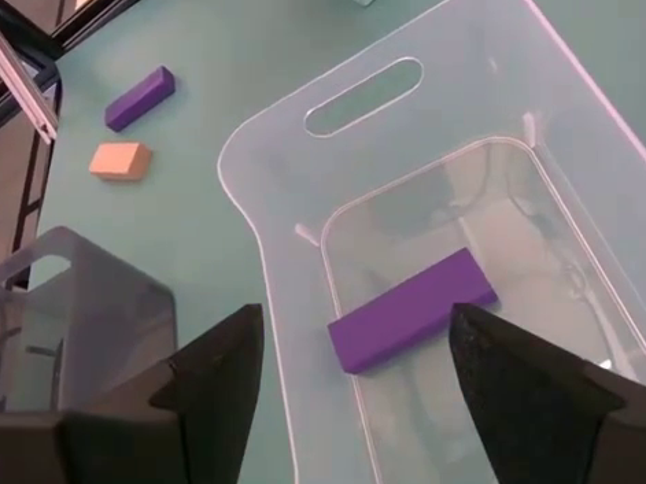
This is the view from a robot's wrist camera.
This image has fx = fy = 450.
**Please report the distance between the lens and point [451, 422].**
About 0.187m from the camera.

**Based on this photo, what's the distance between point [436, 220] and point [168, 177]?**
The distance is about 0.222m.

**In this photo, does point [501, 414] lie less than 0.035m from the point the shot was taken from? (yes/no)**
no

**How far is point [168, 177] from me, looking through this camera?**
I'd say 0.349m.

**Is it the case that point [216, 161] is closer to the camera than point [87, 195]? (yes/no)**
yes

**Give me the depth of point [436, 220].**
0.225m.

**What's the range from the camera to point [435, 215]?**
Its depth is about 0.227m.

